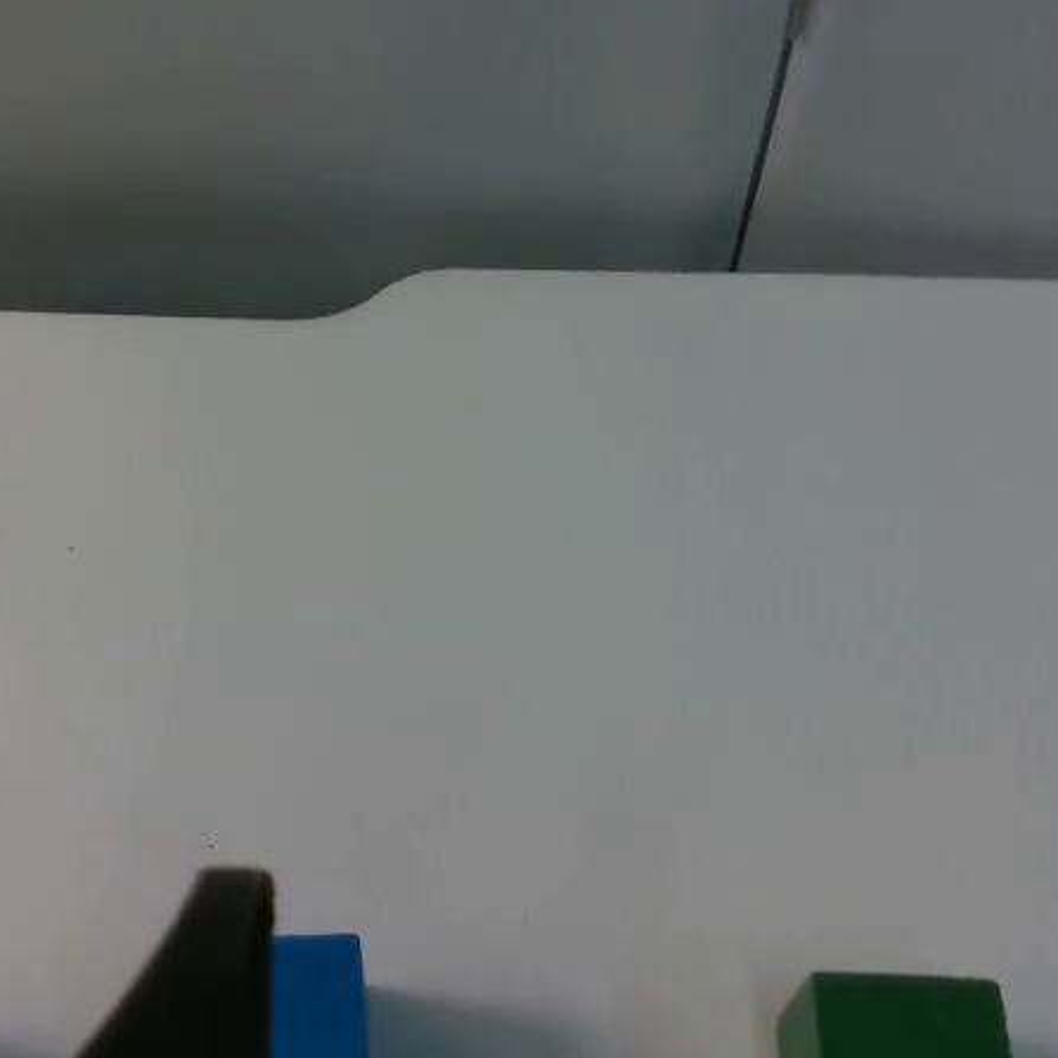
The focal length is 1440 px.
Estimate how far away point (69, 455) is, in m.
0.559
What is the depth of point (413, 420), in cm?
55.8
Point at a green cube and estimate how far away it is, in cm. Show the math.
Location: (869, 1044)
Endpoints: (779, 1043), (1009, 1043)
Size in pixels = 1009 - 779 = 230 px
Physical size ~ 6.1 cm
Distance from the camera = focal length * physical size / size in pixels = 1440 * 6.1 / 230 = 38.2 cm
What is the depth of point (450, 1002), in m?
0.438
